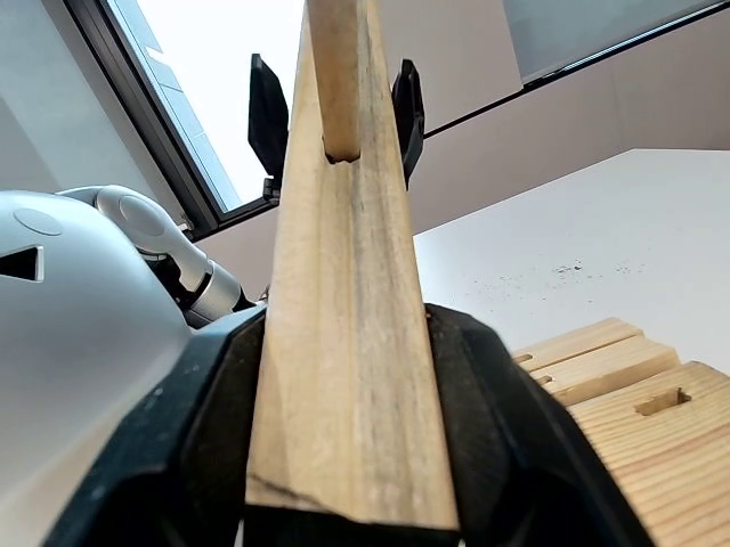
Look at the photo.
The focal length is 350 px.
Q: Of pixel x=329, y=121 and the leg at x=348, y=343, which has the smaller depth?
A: the leg at x=348, y=343
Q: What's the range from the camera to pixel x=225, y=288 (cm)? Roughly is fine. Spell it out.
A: thirty-seven centimetres
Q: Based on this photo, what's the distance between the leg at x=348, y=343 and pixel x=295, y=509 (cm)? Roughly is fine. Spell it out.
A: three centimetres
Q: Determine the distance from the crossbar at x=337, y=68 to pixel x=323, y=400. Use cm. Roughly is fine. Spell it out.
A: nine centimetres
